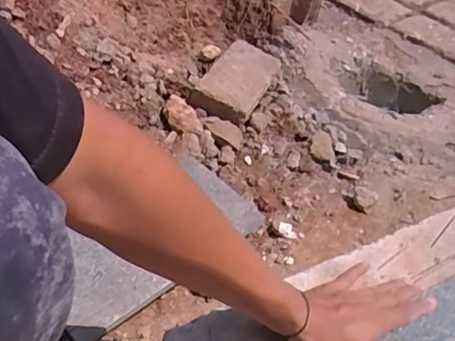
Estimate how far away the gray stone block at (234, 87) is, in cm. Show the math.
Edge pixels: (256, 47), (211, 115)
Real size ≈ 15.1 cm
Size in pixels = √((256 - 211)² + (115 - 47)²) = 82 px
Focal length ≈ 500 px
Distance from the camera = focal length · real size / size in pixels = 500 · 15.1 / 82 = 92.1 cm
